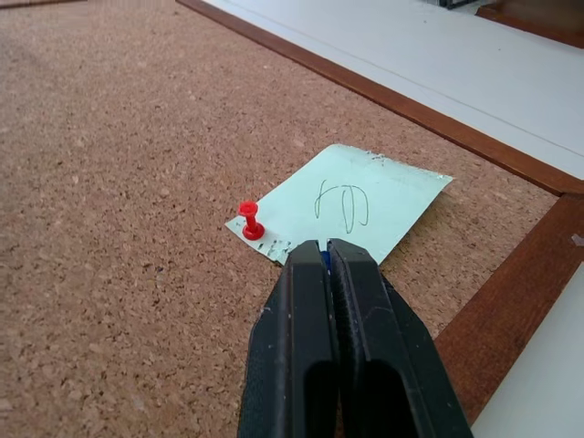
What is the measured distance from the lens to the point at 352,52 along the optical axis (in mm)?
324

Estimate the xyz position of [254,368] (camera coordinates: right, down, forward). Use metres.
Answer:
(-0.006, 0.026, 0.061)

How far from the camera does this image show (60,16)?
0.27 m

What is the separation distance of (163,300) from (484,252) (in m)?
0.11

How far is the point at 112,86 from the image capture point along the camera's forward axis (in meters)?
0.19

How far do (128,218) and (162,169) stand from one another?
2.9 cm

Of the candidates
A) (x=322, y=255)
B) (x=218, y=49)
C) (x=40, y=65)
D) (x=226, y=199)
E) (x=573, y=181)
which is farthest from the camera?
(x=218, y=49)

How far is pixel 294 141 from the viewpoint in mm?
167

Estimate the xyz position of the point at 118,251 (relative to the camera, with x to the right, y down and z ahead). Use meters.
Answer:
(-0.054, 0.010, 0.114)

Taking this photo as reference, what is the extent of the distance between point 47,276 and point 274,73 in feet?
0.55

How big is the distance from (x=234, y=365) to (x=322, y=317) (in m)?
0.04

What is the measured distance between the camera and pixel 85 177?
139mm

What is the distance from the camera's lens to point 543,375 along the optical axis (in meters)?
0.12

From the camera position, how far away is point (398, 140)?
0.571 feet

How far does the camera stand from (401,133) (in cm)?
17.9

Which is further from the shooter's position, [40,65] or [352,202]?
[40,65]

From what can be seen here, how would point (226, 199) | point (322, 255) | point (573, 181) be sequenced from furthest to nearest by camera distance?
point (573, 181) → point (226, 199) → point (322, 255)

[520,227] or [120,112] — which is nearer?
[520,227]

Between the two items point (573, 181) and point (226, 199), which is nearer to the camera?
point (226, 199)

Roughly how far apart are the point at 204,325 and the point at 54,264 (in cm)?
5.2

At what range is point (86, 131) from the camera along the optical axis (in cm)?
16.0

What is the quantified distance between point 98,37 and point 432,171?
9.23 inches

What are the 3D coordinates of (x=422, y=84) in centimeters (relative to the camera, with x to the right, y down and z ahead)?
(10.7, -10.7, 28.4)
